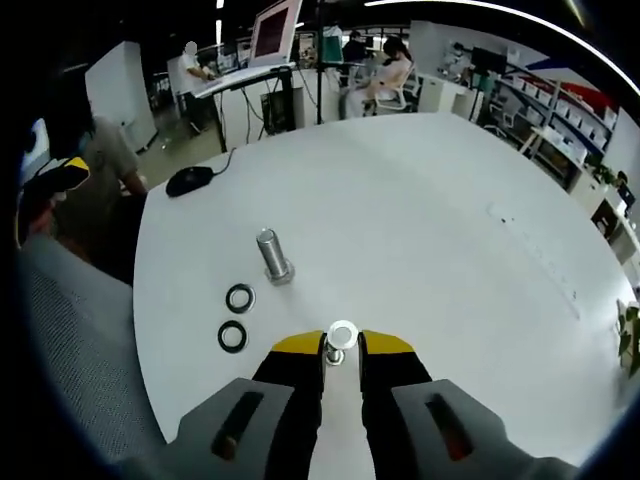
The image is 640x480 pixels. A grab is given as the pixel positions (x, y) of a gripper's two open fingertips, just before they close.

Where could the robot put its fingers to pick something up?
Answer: [[243, 258], [305, 251]]

